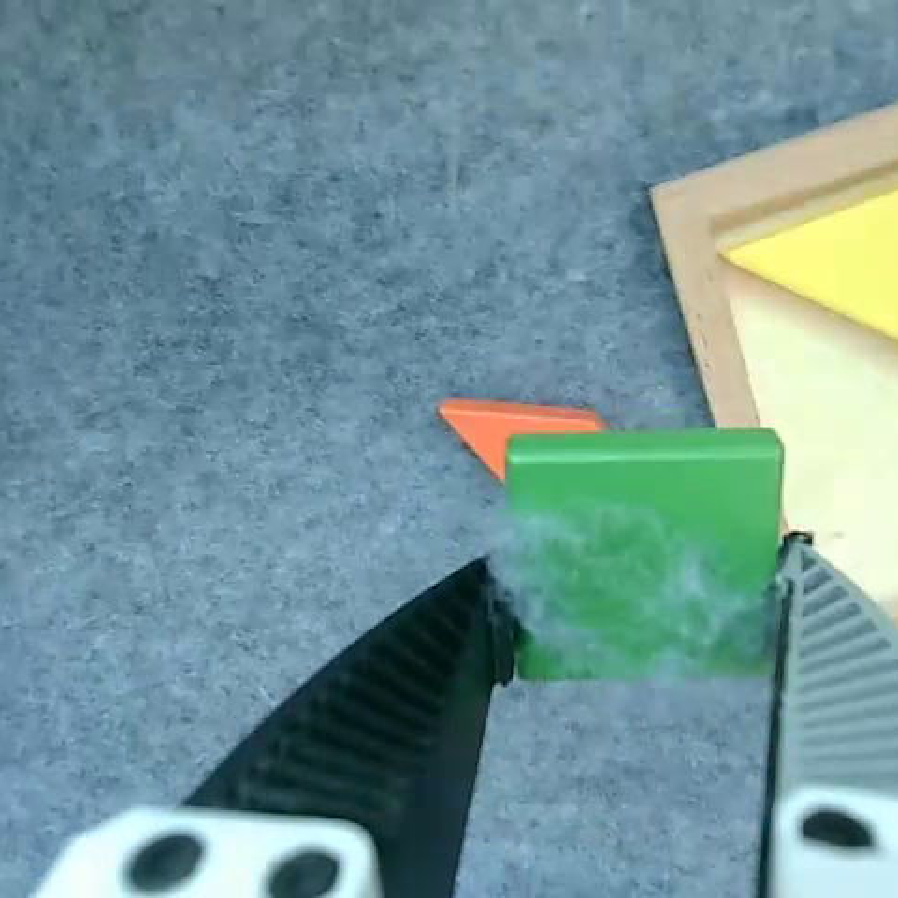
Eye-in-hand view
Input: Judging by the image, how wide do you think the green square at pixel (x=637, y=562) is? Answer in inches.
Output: 1.5
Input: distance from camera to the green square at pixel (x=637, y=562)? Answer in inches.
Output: 4.5
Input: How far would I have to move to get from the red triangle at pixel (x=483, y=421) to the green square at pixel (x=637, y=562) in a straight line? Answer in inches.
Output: 2.9
